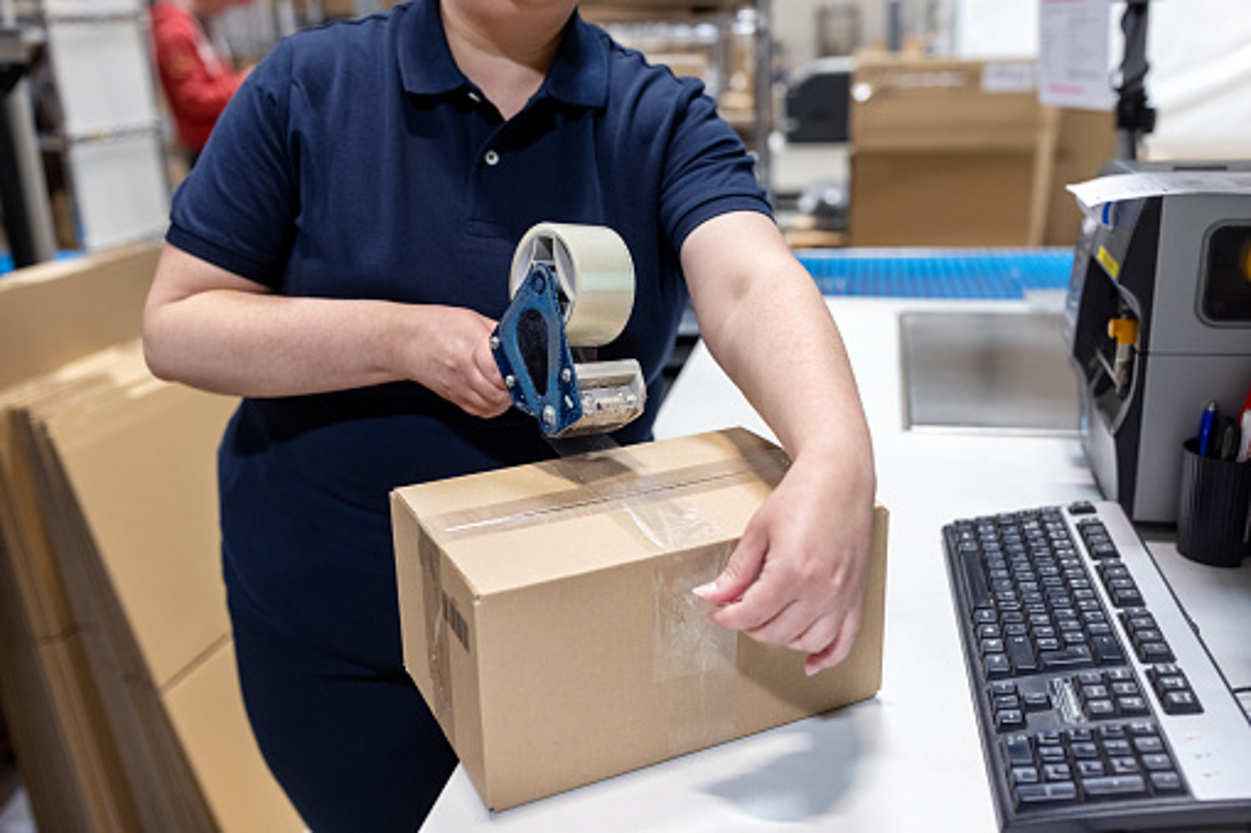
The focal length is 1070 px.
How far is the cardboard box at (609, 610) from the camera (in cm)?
71.6
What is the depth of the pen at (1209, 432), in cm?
102.3
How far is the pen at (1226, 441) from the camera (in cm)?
101.5
